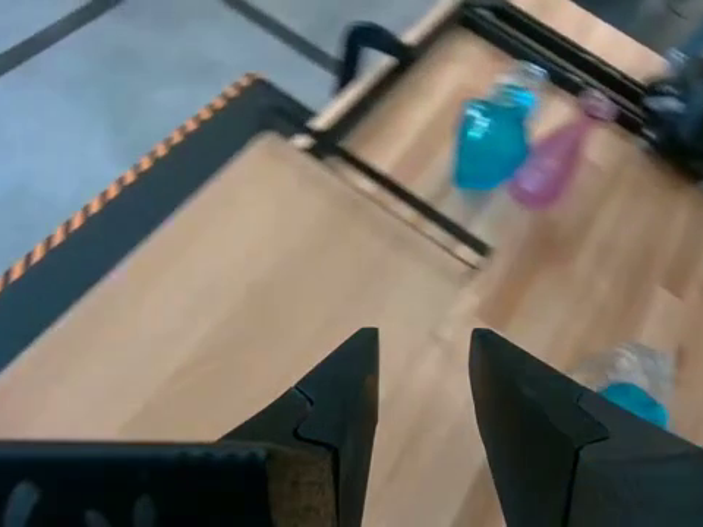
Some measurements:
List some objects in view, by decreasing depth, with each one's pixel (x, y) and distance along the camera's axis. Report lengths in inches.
- pink plastic bottle: [551, 164]; 20.9 in
- blue plastic bottle: [492, 141]; 19.3 in
- clear plastic bottle: [634, 376]; 17.9 in

